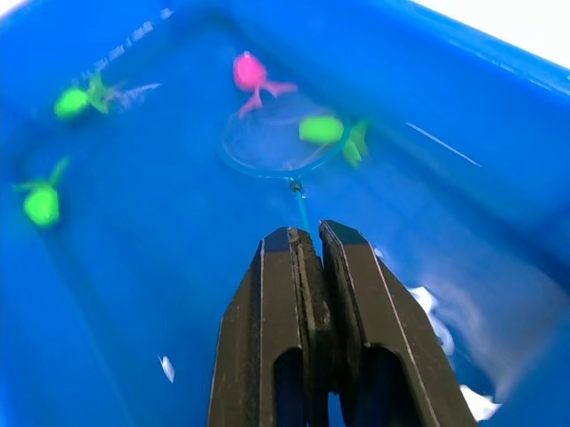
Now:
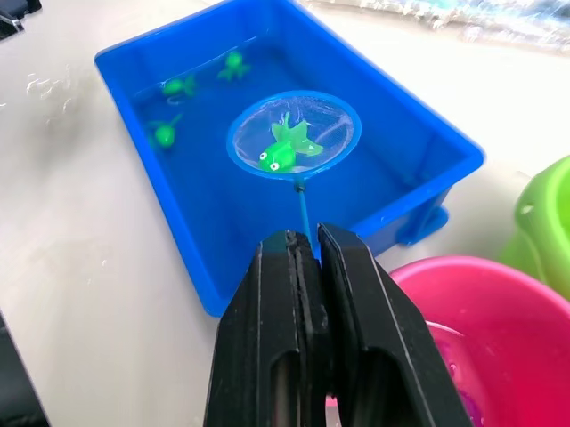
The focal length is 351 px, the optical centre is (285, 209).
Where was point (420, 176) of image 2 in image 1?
[554, 260]
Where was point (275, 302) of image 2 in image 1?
on the gripper
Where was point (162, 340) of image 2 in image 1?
out of view
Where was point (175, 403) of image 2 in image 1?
out of view
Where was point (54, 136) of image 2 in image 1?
out of view
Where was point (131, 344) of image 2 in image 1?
out of view
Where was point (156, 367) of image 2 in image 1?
out of view
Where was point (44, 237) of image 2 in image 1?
out of view
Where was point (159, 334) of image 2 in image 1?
out of view
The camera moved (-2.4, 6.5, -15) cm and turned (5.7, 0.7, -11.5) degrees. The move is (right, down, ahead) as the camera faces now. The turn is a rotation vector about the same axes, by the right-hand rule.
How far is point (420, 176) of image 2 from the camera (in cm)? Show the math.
In image 1: (554, 260)
Lens distortion: small
Without the rotation = (554, 260) rotated by (-5.7, -0.7, 11.5) degrees = (535, 349)
Parallax in y = 349 − 176 = 173 px
Pixels from centre = 349 − 209 = 140 px
Depth = (focal length × move down − pixels from centre × move ahead) / parallax = (351 × 6.5 − 140 × (-15)) / 173 = (2281.5 − (-2100)) / 173 = 4381.5 / 173 = 25.3 cm
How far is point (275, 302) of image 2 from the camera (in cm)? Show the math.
In image 1: it moves with the camera, so can't triangulate
Estimated depth ≈ 6.1 cm
